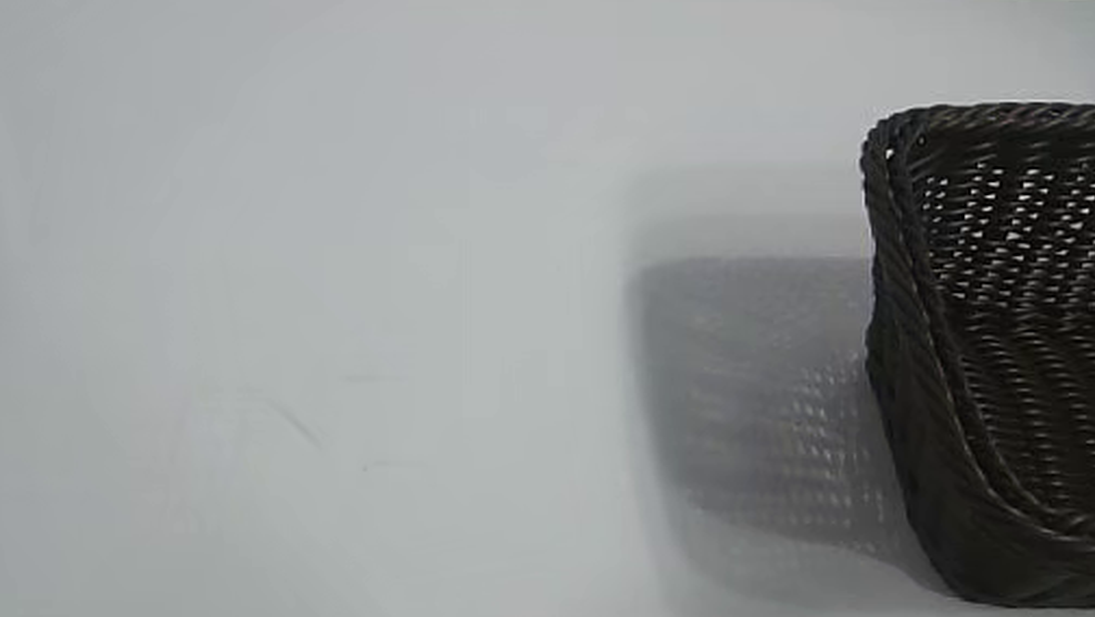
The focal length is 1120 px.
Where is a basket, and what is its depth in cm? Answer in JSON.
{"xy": [1056, 331], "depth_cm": 49.1}
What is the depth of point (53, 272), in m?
0.48
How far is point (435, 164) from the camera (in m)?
0.54
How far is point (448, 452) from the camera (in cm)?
43.6
